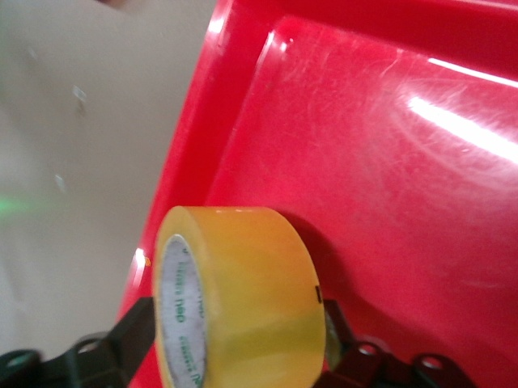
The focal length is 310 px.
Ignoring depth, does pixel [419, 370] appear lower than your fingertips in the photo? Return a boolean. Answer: True.
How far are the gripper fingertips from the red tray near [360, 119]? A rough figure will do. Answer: Approx. 12 cm.
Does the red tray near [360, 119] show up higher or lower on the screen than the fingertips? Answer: Higher.
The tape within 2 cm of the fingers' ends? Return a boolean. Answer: False
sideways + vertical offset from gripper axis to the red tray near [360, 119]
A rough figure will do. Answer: Right 6 cm, up 10 cm.
